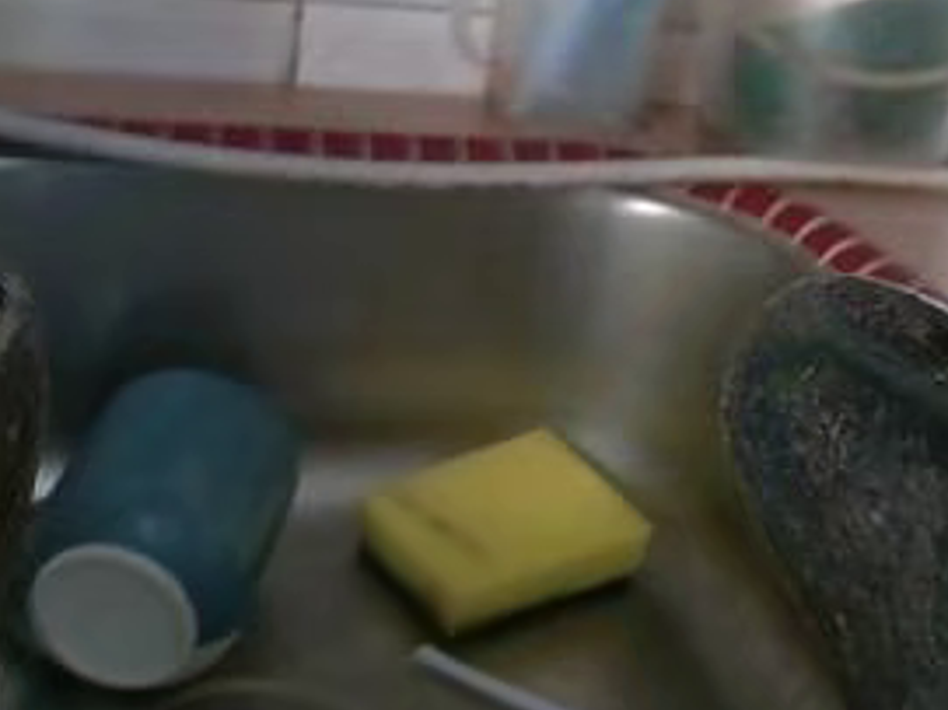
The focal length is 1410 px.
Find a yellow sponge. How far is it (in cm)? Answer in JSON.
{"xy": [501, 529], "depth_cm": 52.0}
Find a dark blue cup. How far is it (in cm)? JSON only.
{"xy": [155, 522], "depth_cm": 43.8}
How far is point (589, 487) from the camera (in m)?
0.542
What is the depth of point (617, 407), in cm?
55.8
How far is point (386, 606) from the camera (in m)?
0.514
